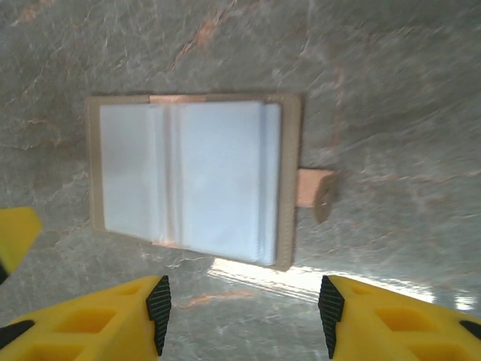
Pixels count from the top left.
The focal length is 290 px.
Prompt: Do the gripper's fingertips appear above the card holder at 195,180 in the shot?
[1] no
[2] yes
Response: [1]

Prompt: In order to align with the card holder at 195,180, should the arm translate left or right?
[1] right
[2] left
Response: [2]

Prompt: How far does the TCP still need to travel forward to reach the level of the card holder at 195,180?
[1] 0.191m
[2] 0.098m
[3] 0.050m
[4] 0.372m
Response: [2]

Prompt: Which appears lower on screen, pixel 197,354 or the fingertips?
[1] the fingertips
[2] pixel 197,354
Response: [2]

